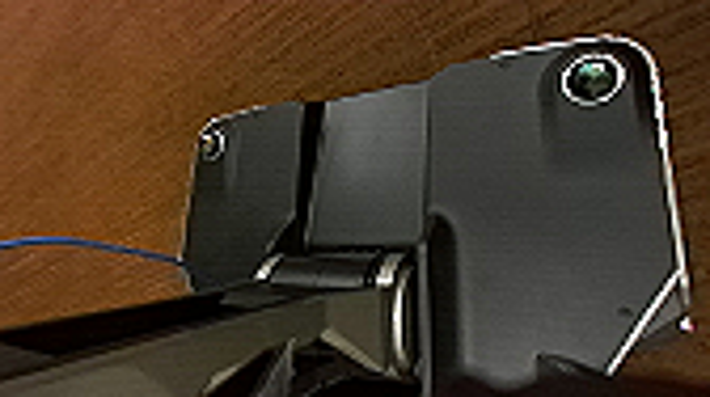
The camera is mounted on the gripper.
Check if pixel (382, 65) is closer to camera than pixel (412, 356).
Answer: No.
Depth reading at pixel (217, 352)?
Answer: 7.7 inches.
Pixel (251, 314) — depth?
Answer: 8.8 inches.
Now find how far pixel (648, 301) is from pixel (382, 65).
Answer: 21.9 inches.
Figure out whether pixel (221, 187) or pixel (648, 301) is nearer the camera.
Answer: Pixel (648, 301).
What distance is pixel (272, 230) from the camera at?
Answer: 21.8 inches.
